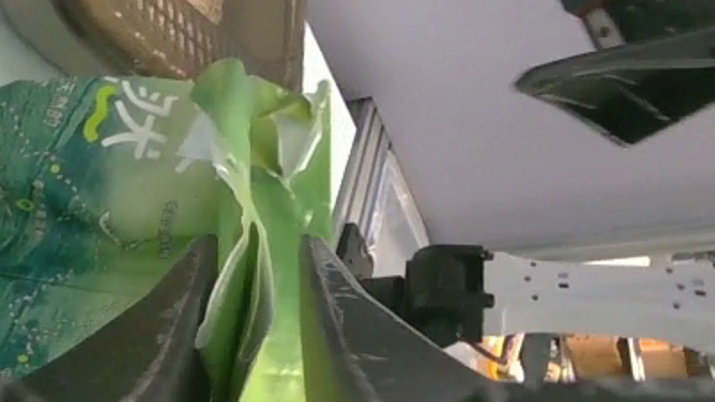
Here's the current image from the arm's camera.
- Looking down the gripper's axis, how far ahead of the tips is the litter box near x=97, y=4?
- 199 millimetres
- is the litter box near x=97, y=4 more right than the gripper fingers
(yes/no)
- no
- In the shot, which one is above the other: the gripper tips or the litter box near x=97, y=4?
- the litter box near x=97, y=4
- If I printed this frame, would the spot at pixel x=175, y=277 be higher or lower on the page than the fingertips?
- lower
